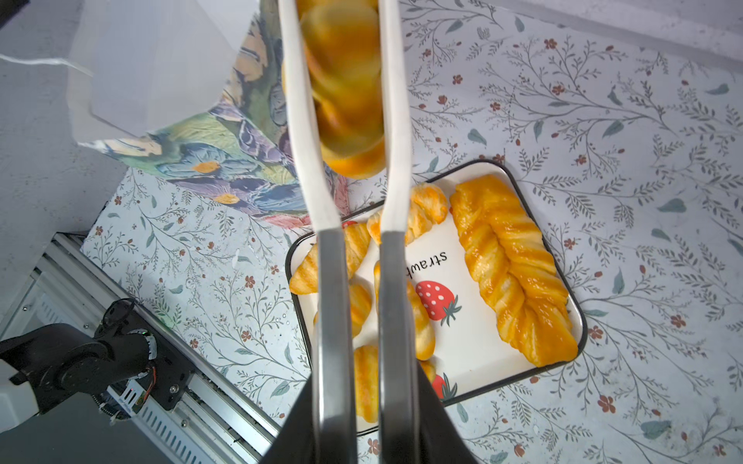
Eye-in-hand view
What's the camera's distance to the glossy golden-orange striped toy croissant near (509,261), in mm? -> 332 mm.
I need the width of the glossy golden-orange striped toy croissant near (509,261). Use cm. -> 9.2 cm.
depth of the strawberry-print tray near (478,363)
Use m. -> 0.339 m.
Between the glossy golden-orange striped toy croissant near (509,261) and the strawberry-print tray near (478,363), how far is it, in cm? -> 13.0 cm.
